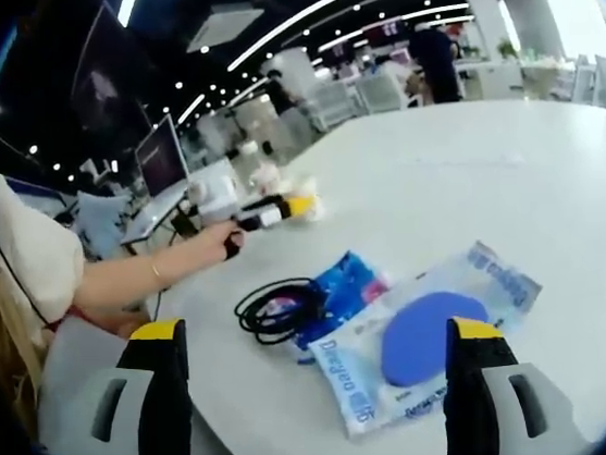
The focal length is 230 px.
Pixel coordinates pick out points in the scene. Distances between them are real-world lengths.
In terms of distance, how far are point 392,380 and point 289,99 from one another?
155.21 inches

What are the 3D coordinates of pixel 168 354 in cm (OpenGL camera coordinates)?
(-5.4, -5.1, -7.1)

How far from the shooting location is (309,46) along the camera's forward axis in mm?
3859

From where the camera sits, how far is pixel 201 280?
1.469 feet

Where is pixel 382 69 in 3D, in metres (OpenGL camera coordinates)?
(0.763, 1.562, -1.789)

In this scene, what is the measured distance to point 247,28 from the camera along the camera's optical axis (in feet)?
8.749

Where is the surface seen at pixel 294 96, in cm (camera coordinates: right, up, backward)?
(-16.4, 213.5, -334.2)

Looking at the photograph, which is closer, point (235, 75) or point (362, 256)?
point (362, 256)

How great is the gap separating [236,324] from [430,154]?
51.1cm

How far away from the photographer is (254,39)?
319.4 centimetres

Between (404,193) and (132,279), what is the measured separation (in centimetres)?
46.2

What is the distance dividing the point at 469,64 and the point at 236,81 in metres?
4.334

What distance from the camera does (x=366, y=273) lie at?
249 millimetres

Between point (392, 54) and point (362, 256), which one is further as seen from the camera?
point (392, 54)

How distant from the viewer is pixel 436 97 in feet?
6.261

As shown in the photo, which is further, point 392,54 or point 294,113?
point 294,113

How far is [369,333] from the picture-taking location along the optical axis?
19.6 cm

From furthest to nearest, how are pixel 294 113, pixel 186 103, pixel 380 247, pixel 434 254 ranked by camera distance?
pixel 186 103, pixel 294 113, pixel 380 247, pixel 434 254

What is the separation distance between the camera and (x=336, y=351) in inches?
7.49

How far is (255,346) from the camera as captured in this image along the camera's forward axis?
0.846 ft

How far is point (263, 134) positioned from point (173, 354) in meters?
5.078

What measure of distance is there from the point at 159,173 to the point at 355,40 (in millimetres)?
3283

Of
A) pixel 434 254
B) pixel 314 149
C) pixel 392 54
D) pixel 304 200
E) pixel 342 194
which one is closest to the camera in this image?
pixel 434 254
